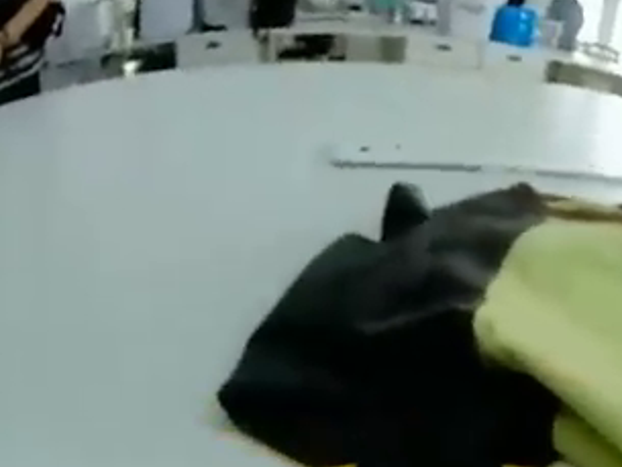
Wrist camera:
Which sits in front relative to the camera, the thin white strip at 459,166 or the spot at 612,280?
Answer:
spot at 612,280
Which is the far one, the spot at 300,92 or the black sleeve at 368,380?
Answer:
spot at 300,92
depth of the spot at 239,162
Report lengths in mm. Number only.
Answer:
367
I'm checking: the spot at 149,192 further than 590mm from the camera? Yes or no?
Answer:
No
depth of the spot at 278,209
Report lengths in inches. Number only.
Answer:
11.4
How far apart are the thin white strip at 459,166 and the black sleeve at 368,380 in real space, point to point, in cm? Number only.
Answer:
25.4
